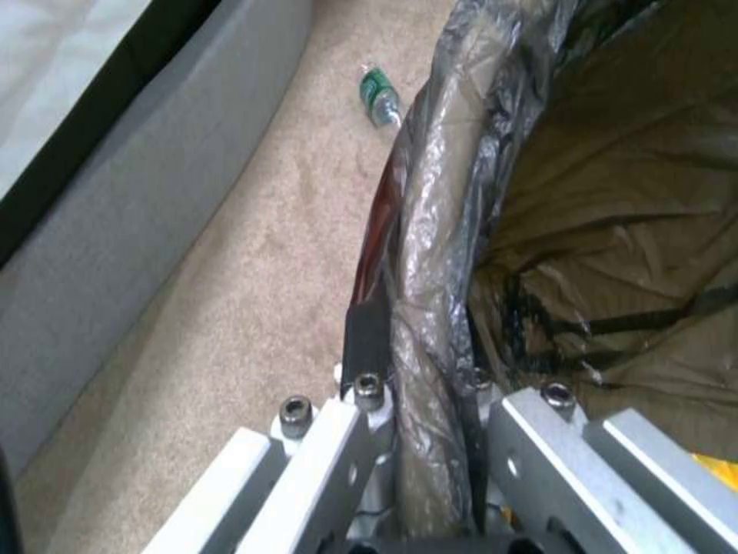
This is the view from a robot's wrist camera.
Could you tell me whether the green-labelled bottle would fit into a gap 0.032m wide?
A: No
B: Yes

A

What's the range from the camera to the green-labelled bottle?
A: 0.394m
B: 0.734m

B

